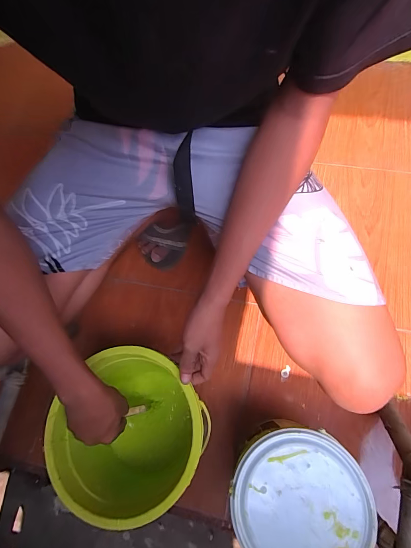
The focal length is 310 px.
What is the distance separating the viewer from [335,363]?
37.1cm

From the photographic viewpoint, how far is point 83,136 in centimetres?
45.0

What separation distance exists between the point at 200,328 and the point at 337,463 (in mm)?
249

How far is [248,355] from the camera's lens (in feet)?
2.156

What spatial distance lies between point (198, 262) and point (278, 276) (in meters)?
0.356

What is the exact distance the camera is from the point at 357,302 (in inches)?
14.61

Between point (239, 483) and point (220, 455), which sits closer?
point (239, 483)

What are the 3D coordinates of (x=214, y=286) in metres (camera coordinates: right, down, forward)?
(0.012, 0.016, 0.405)

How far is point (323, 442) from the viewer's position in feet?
1.377

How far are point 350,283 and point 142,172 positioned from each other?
31.5 cm

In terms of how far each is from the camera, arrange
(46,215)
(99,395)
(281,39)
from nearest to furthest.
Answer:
1. (281,39)
2. (99,395)
3. (46,215)

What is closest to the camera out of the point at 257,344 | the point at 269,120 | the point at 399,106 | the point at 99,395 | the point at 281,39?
the point at 281,39

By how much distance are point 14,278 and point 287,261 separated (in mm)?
321

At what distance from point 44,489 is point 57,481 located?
0.310 m

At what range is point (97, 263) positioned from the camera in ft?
1.579

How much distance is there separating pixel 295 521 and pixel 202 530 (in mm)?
294

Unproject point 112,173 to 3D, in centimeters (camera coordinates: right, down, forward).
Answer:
(-13.5, -14.5, 45.3)

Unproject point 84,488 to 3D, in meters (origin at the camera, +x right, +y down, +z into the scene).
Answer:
(-0.175, 0.310, 0.453)

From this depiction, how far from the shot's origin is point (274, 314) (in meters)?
0.413

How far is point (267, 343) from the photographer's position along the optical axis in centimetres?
66.1

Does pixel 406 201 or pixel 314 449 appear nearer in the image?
pixel 314 449

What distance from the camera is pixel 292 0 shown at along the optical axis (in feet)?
0.731
